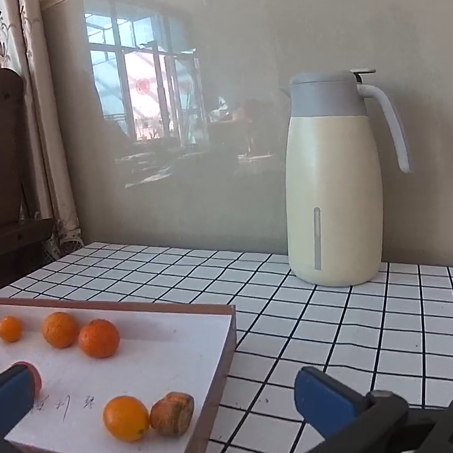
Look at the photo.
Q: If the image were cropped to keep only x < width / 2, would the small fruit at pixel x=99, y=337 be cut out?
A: no
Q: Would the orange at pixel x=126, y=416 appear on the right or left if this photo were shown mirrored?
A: right
